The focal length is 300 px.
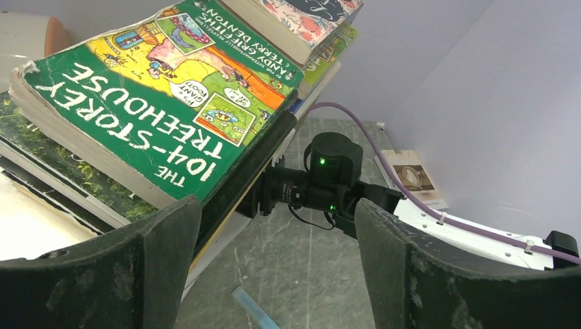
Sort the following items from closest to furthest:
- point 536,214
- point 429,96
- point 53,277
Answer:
point 53,277
point 536,214
point 429,96

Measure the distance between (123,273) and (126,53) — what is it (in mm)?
190

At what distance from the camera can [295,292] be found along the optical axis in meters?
0.617

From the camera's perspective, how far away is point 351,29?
0.458m

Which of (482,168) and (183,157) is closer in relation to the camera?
(183,157)

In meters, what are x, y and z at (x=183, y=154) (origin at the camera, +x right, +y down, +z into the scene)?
(-0.071, -0.008, 0.197)

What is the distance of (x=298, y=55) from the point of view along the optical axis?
0.308 meters

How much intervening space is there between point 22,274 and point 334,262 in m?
0.691

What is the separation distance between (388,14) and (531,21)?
12.98 inches

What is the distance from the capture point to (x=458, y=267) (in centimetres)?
6.5

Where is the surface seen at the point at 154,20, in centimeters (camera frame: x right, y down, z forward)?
(-11.2, -12.0, 24.2)

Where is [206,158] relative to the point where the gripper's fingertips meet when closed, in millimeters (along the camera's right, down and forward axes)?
(-51, -23, 55)

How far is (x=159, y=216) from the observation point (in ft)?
0.357

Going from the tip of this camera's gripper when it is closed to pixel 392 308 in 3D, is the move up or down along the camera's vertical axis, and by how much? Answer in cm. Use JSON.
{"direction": "down", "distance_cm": 2.9}

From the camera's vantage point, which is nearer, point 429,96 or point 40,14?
point 40,14

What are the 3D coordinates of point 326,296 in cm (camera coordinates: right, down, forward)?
(7.9, 28.1, 63.7)

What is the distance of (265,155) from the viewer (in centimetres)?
29.8

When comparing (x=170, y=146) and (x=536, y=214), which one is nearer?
(x=170, y=146)

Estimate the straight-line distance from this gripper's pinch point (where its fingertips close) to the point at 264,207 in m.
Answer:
0.321

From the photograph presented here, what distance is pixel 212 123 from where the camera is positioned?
0.728 ft

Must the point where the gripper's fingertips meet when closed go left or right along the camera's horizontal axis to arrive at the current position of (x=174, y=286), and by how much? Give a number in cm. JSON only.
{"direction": "left", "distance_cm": 3.9}

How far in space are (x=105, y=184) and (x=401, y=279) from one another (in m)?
0.184

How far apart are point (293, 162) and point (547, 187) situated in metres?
0.603

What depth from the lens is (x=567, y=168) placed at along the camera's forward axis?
63.5 cm

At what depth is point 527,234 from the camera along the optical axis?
706mm

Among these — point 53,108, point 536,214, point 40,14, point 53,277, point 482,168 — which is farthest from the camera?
point 482,168

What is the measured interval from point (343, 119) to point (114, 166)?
2.969 feet
